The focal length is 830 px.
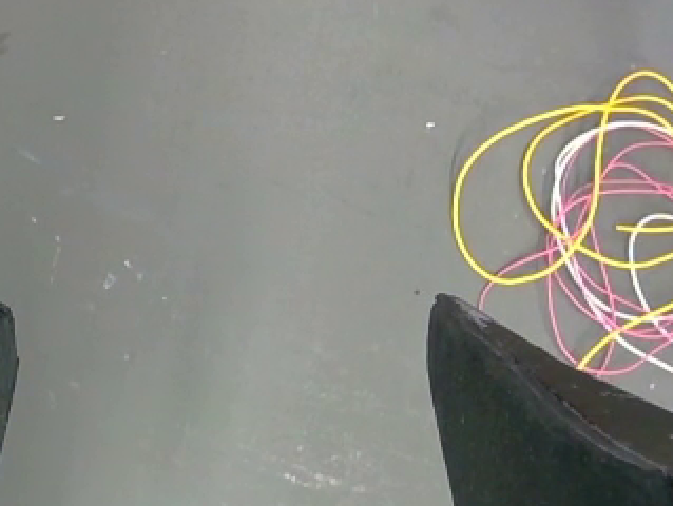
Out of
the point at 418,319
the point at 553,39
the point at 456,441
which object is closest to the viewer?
the point at 456,441

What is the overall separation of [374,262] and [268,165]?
6.5cm

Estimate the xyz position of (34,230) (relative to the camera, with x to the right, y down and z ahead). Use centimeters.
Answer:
(-12.3, -0.9, 32.2)

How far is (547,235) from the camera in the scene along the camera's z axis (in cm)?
41.5

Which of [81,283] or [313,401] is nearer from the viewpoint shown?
[81,283]

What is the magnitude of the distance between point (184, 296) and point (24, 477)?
97mm

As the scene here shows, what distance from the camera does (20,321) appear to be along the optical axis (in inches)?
12.51

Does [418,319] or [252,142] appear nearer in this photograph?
[252,142]

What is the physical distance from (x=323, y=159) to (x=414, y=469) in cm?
14.4

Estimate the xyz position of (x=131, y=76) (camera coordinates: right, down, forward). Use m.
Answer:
(-0.088, -0.076, 0.343)

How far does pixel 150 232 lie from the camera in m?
0.341

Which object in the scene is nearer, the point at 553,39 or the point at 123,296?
the point at 123,296

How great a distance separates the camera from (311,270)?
368 mm

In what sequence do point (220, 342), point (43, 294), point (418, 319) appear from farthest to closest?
point (418, 319) > point (220, 342) > point (43, 294)

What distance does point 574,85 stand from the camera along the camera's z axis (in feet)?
1.411

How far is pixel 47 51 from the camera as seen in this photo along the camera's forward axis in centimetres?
32.9

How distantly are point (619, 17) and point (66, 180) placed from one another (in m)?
0.296

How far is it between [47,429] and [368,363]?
0.464 feet

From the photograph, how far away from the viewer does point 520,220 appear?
411mm

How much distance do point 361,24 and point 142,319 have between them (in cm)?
17.1

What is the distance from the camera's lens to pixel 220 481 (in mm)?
345

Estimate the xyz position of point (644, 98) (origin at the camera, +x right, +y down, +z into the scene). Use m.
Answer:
(0.154, -0.079, 0.438)

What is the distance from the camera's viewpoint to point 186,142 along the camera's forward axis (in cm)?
35.0
